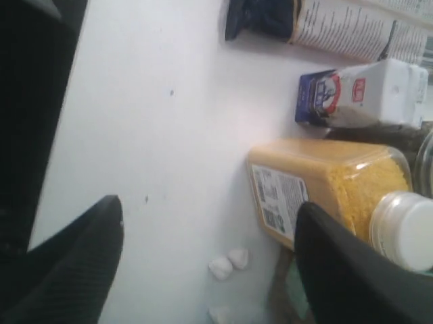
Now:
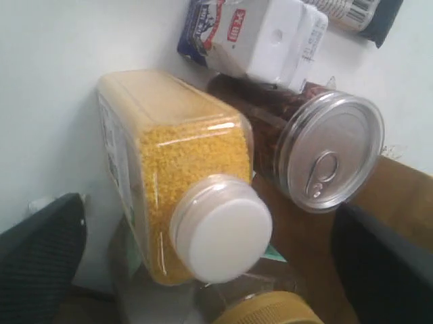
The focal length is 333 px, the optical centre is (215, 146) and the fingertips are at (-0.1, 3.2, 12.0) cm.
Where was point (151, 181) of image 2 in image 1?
[346, 205]
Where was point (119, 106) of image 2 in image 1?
[291, 164]
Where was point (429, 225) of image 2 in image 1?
out of view
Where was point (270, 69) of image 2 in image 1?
[395, 114]
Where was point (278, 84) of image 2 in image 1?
[403, 124]
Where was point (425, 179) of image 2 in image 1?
out of view
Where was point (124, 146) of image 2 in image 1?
[302, 191]
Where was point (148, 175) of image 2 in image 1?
[343, 201]
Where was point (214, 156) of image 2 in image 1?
[383, 181]
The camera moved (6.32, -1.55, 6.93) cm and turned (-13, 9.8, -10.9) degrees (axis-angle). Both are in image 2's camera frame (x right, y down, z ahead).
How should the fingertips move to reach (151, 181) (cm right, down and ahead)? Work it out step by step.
Match in image 1: (346, 205)
Lens distortion: small
With the camera's turn undone = (346, 205) rotated by (13, -9.8, 10.9) degrees = (277, 145)
Disparity in x = 277 - 151 = 126 px
Pixels from centre = 277 - 215 = 62 px
Depth = (focal length * move right - pixels from centre * move ahead) / disparity = (333 * 6.32 - 62 * 6.93) / 126 = (2104.56 - 429.66) / 126 = 1674.9 / 126 = 13.3 cm
Right of the camera = (x - centre x) * depth / focal length = (151 - 215) * 13.3 / 333 = -2.6 cm
Down from the camera = (y - centre y) * depth / focal length = (181 - 146) * 13.3 / 333 = 1.4 cm
Offset = (right, down, depth) - fingertips = (-2.6, 1.4, 13.3) - (-0.1, 3.2, 12.0) = (-2.5, -1.8, 1.3) cm
Between the fingers? no
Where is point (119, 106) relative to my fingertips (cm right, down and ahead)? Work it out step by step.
Match in image 1: (291, 164)
Lens distortion: small
With the camera's turn undone = (291, 164) rotated by (13, -9.8, 10.9) degrees = (236, 97)
Disparity in x = 236 - 119 = 117 px
Pixels from centre = 236 - 215 = 21 px
Depth = (focal length * move right - pixels from centre * move ahead) / disparity = (333 * 6.32 - 21 * 6.93) / 117 = (2104.56 - 145.53) / 117 = 1959.03 / 117 = 16.7 cm
Right of the camera = (x - centre x) * depth / focal length = (119 - 215) * 16.7 / 333 = -4.8 cm
Down from the camera = (y - centre y) * depth / focal length = (106 - 146) * 16.7 / 333 = -2.0 cm
Offset = (right, down, depth) - fingertips = (-4.8, -2.0, 16.7) - (-0.1, 3.2, 12.0) = (-4.7, -5.2, 4.7) cm
Between the fingers? no
